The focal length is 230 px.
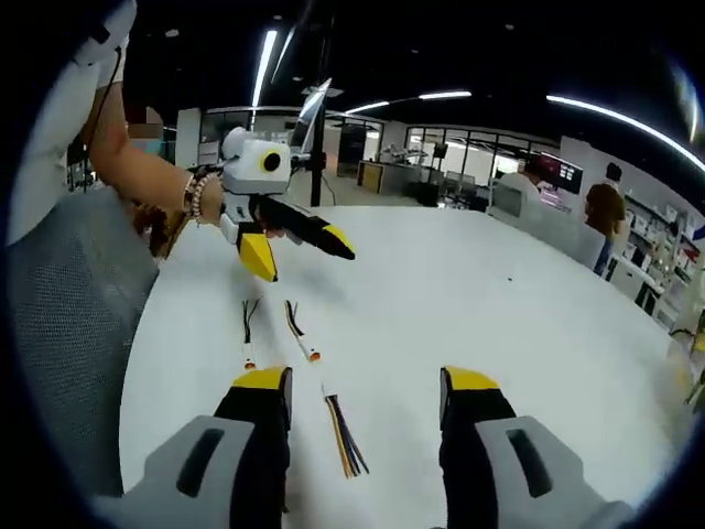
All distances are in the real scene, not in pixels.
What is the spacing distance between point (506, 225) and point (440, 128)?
6253 mm

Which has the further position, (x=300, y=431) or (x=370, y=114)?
(x=370, y=114)

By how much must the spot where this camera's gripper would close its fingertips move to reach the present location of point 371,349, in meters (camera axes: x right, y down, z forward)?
(0.000, 0.023, 0.090)

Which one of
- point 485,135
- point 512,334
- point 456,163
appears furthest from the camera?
point 456,163

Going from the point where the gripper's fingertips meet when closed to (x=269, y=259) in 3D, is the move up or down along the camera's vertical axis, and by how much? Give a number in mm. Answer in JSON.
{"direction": "up", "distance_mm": 64}

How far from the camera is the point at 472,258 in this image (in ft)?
1.524

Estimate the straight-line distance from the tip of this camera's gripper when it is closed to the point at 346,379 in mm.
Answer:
71

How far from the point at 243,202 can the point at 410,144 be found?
680.8cm

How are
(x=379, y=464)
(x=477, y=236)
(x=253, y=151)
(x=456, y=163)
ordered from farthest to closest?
(x=456, y=163) > (x=477, y=236) > (x=253, y=151) > (x=379, y=464)

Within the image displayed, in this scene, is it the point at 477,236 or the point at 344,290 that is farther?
the point at 477,236

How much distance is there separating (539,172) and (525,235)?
1.534 metres

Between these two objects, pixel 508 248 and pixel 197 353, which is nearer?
pixel 197 353

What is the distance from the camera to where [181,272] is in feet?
0.930

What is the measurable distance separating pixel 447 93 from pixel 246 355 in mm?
5415

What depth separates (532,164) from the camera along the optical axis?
164.9 centimetres

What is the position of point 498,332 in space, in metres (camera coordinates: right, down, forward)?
(0.177, 0.081, 0.254)

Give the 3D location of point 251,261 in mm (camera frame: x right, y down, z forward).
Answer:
(-106, -7, 211)

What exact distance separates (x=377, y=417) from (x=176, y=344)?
0.671ft

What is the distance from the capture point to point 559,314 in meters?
0.298

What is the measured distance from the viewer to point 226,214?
0.726 feet

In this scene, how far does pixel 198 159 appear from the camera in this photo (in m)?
4.539

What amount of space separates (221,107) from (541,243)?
7009mm

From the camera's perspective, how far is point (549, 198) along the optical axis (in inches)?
85.80

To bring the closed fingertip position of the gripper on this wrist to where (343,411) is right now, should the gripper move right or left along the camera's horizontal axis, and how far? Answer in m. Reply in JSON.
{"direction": "left", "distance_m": 0.025}

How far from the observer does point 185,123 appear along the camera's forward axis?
3.902 metres

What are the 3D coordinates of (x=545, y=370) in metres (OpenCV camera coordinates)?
(0.220, 0.121, 0.192)

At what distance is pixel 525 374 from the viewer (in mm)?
191
